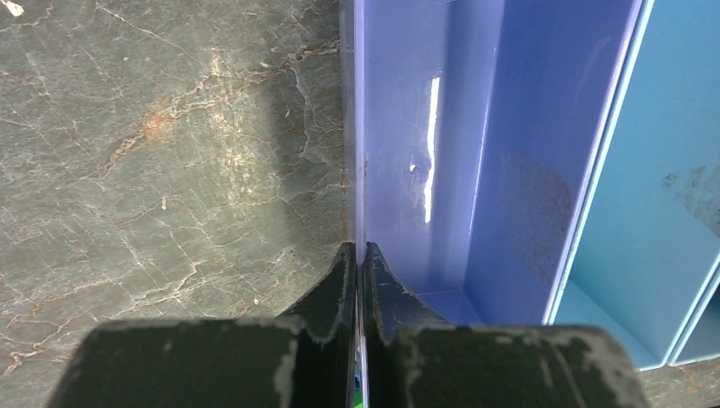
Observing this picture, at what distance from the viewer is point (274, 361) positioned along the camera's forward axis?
3.2 cm

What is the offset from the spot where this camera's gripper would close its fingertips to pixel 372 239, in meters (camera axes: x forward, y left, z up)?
(0.046, -0.005, 0.001)

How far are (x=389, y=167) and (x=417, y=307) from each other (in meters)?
0.103

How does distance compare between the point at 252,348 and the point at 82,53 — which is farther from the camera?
the point at 82,53

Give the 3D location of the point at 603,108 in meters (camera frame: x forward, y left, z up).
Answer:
(0.109, -0.071, 0.029)

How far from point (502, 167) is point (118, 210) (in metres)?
0.176

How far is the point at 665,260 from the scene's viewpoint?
0.547 ft

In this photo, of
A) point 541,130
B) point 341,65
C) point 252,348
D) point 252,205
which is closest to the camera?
point 252,348

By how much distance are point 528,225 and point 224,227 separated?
0.458ft

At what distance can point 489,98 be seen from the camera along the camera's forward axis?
17.1 cm

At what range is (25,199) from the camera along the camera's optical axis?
0.514ft

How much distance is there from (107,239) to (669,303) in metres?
0.263

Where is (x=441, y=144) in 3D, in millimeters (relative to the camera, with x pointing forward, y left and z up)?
(178, -37, 30)

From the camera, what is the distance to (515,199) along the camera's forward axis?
0.157 meters

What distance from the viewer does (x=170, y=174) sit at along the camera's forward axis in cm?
16.4

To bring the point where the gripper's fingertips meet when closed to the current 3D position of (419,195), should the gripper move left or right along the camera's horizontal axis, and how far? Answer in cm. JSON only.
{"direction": "right", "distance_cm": 2.9}

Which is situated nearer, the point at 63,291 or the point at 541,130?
the point at 541,130

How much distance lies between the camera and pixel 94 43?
0.137 meters

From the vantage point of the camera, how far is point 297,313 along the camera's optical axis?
8.2 centimetres

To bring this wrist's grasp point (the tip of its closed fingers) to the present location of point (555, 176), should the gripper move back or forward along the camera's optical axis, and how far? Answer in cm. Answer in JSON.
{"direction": "back", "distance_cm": 1.8}

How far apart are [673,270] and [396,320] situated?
0.159 metres

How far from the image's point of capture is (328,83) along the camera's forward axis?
160mm

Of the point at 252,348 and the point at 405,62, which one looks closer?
the point at 252,348

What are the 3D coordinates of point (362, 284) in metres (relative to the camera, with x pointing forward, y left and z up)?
(0.106, 0.001, -0.023)

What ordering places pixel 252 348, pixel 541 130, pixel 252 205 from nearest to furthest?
pixel 252 348 < pixel 541 130 < pixel 252 205

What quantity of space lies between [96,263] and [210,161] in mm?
78

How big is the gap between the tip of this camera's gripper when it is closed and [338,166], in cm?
4.8
